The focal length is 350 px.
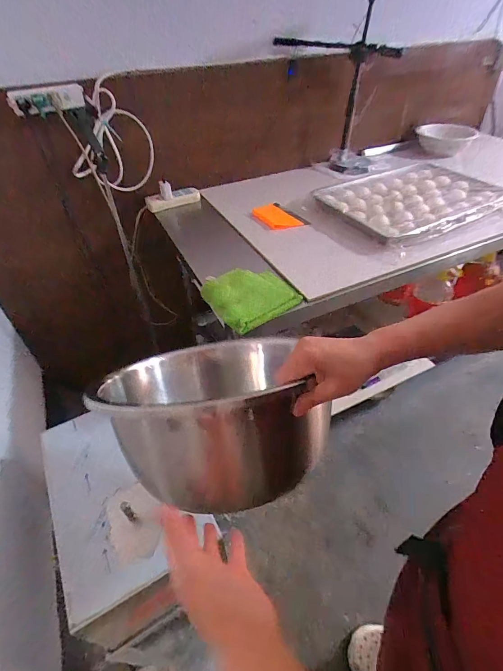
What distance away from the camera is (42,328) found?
5.052ft

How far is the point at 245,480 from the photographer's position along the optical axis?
1.520ft

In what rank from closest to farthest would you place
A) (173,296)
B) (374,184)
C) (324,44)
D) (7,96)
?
(7,96) < (324,44) < (374,184) < (173,296)

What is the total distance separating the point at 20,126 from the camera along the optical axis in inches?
40.49

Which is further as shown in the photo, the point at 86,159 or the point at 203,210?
the point at 203,210

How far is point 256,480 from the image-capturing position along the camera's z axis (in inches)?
18.31

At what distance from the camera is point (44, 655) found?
0.895 m

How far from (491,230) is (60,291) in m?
1.627

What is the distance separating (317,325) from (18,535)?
1366mm

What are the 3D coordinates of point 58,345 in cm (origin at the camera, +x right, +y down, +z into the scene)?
(-89.0, 4.5, 160.1)

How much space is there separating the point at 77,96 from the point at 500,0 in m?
1.915

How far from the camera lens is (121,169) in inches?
48.36

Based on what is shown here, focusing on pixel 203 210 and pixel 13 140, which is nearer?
pixel 13 140

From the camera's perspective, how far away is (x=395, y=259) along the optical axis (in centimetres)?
105.6

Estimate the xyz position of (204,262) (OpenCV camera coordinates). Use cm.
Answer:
(-22.4, -35.0, 167.0)

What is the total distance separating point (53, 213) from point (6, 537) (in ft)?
3.389

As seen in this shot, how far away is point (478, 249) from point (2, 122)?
148.6cm

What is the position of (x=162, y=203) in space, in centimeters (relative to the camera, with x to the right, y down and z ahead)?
(-33.8, -50.3, 132.6)

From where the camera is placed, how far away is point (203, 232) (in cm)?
149.8

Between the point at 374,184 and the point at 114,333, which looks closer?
the point at 374,184

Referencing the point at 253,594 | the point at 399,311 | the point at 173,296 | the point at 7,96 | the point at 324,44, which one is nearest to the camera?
the point at 253,594

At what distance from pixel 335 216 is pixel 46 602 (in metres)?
1.405

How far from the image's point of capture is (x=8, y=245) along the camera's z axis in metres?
1.295
